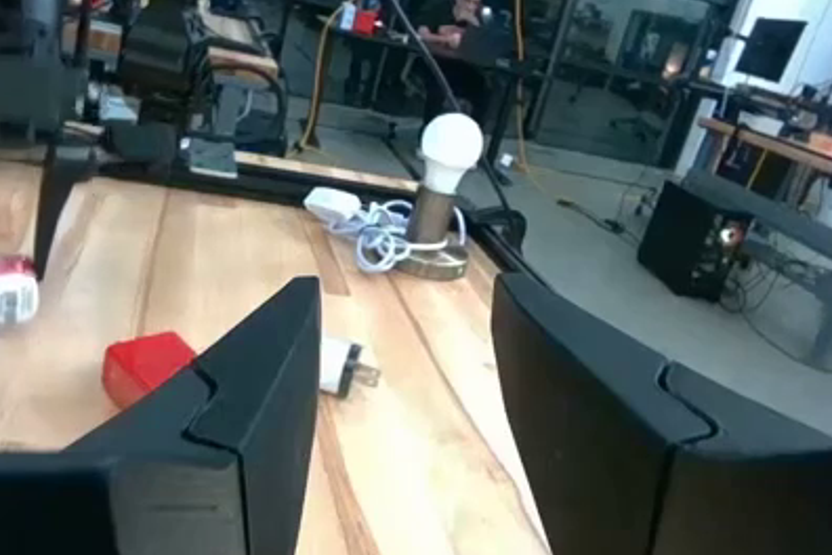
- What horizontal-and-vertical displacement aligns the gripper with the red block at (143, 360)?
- 13.2 cm to the left, then 16.2 cm down
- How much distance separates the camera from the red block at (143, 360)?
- approximately 38.4 cm
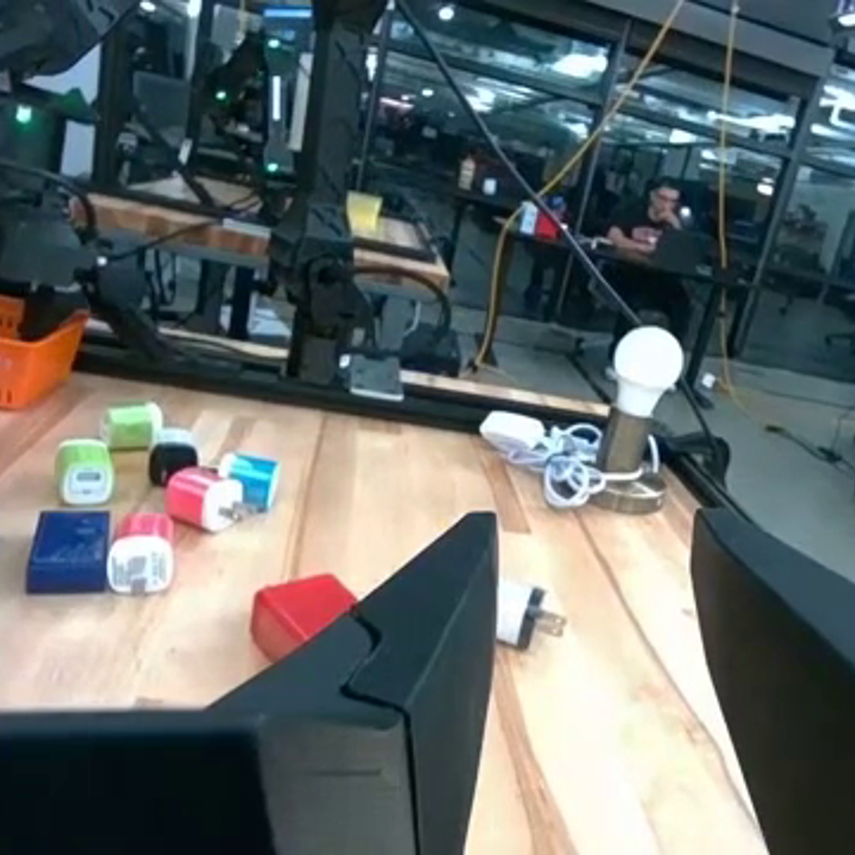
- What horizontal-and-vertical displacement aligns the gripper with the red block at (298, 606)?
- 13.2 cm to the left, then 16.1 cm down
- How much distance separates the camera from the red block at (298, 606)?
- approximately 38.3 cm
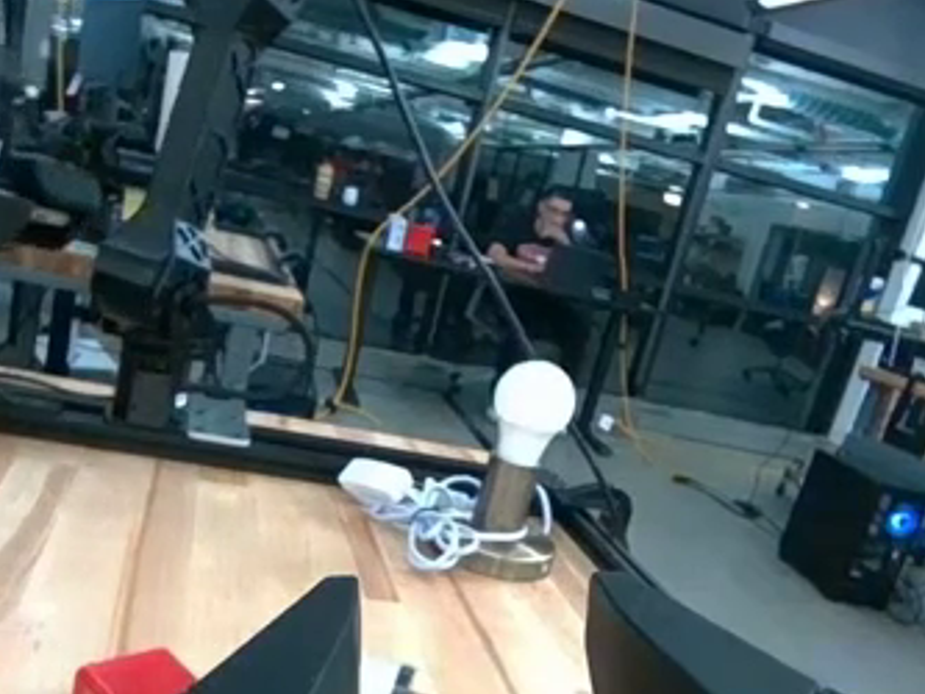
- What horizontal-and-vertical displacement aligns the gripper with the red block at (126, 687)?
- 13.2 cm to the left, then 16.1 cm down
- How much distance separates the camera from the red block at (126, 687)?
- approximately 38.4 cm
